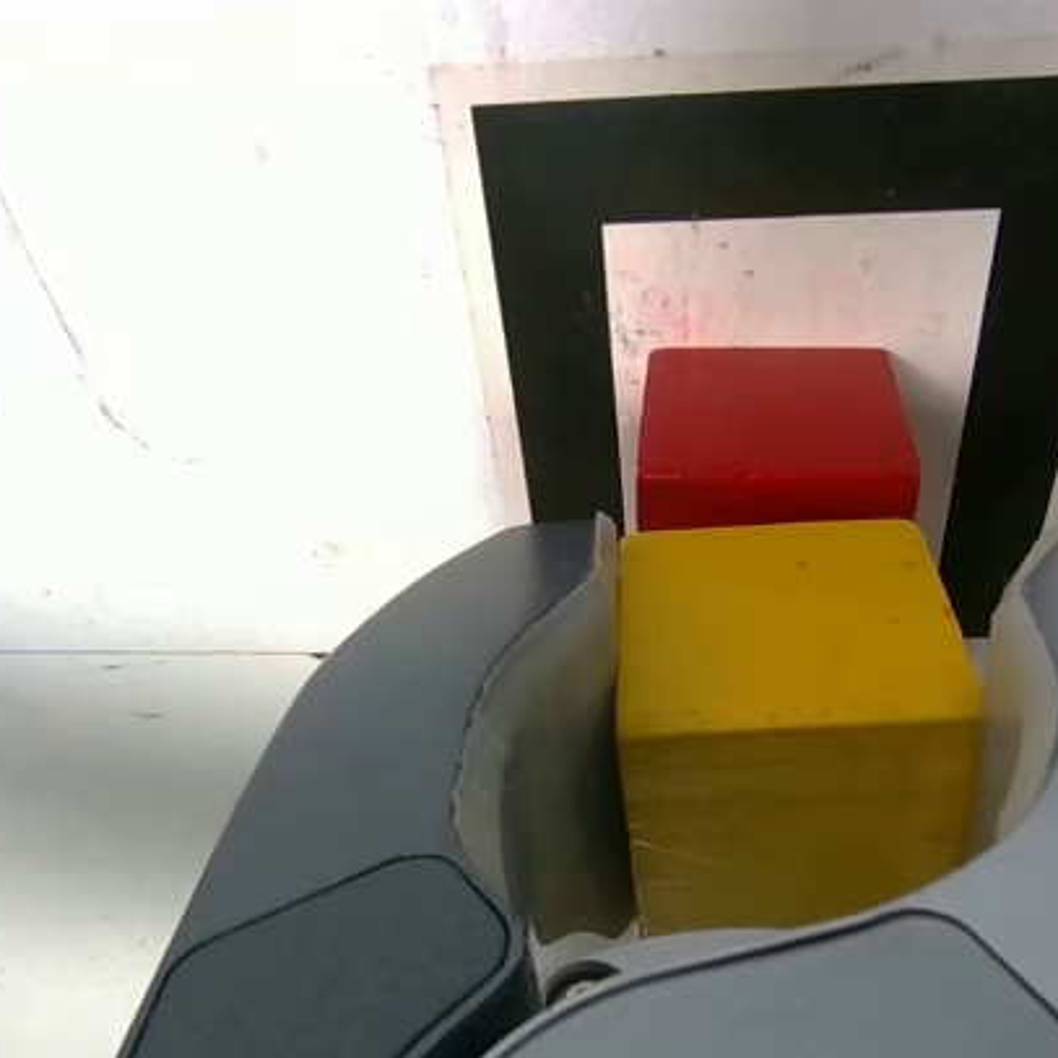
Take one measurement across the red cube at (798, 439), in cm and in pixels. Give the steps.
Actual size ≈ 4.0 cm
Edge pixels: (640, 439), (911, 439)
Apparent size = 911 - 640 = 271 px
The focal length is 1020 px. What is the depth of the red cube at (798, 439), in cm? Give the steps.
Depth = focal length · actual size / apparent size = 1020 · 4.0 / 271 = 15.1 cm
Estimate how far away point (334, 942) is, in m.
0.070
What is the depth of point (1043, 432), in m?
0.179
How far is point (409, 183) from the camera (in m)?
0.157
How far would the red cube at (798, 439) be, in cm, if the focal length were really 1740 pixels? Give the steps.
Depth = focal length · actual size / apparent size = 1740 · 4.0 / 271 = 25.7 cm
